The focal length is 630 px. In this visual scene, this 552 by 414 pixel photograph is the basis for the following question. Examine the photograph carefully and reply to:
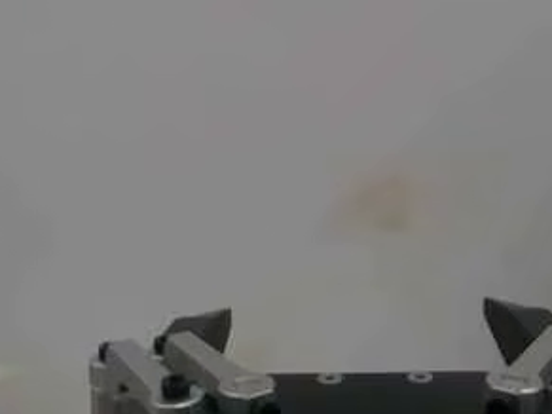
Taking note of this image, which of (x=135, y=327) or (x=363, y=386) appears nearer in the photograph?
(x=363, y=386)

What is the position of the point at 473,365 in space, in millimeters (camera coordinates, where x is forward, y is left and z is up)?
(675, -216, -172)

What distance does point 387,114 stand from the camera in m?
0.69

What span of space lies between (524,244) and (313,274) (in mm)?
236

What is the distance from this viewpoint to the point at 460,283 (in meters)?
0.68

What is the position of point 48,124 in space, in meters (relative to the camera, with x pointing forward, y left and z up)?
(0.741, 0.260, 0.096)

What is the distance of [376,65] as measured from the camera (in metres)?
0.70

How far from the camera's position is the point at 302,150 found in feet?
2.31

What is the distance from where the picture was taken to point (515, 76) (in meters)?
0.68

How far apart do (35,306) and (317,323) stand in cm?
31.8

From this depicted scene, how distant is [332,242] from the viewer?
697 mm

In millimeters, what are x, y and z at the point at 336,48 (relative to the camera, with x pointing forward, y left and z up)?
(702, -71, 181)

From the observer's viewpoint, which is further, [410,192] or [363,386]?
[410,192]

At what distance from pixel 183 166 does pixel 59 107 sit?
16.1 centimetres

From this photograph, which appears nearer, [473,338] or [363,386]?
[363,386]

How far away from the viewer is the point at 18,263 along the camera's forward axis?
29.04 inches

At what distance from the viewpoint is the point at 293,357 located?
698 millimetres

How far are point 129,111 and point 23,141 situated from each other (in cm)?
12.9

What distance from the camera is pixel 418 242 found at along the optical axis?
686mm

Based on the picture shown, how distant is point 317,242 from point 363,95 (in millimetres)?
172

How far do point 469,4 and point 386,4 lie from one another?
0.10 m
